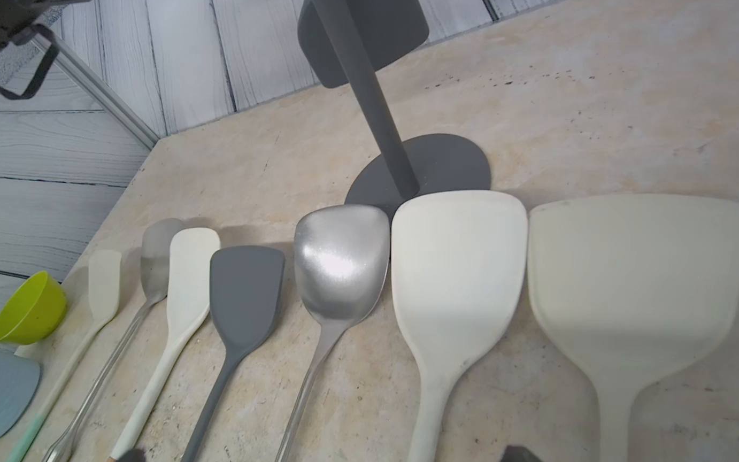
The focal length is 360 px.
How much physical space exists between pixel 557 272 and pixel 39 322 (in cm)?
64.4

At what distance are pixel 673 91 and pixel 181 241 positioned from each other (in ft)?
1.49

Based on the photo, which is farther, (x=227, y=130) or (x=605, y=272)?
(x=227, y=130)

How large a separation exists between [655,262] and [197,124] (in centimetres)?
76.2

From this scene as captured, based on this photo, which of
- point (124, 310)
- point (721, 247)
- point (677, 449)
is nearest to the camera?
point (677, 449)

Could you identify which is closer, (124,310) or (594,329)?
(594,329)

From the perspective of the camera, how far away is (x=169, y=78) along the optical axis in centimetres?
65.1

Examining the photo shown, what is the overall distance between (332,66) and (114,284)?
15.50 inches

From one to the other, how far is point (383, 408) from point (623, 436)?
12.8cm

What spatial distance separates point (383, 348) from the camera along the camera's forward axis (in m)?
0.27

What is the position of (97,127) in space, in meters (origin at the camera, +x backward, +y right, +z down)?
(-0.698, -0.570, -0.201)

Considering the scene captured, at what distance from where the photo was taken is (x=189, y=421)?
29.7 centimetres

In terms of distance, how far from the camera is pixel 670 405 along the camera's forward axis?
191 millimetres

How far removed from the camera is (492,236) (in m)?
0.24

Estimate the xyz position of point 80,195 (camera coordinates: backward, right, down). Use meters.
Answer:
(-0.661, -0.583, -0.065)

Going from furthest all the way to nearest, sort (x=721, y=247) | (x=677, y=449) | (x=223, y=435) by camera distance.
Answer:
(x=223, y=435) > (x=721, y=247) > (x=677, y=449)

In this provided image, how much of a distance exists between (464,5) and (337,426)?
45.7 centimetres

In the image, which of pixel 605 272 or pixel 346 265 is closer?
pixel 605 272

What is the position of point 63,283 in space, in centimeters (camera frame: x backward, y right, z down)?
(-56.1, -53.2, 8.5)

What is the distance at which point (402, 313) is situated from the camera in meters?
0.26

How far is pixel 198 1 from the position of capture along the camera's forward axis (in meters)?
0.54

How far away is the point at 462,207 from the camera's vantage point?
0.25 metres

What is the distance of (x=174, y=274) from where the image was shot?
1.264 ft
